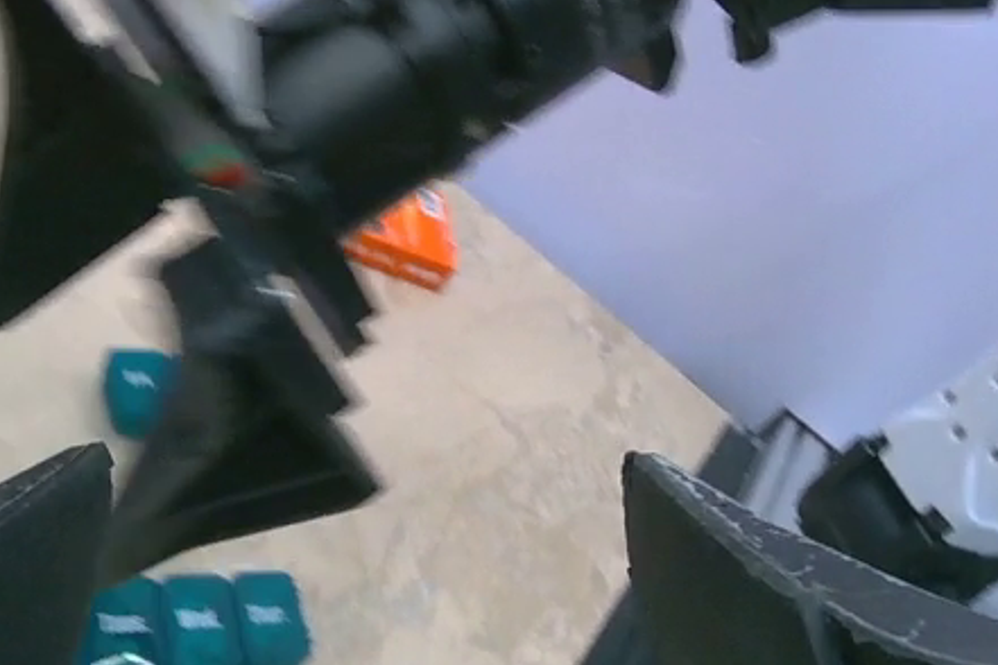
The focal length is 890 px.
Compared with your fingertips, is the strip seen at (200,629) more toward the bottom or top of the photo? bottom
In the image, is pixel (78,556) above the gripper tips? no
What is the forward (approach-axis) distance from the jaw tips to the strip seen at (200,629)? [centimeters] 5.6 centimeters
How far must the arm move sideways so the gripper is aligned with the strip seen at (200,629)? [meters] 0.071 meters to the left
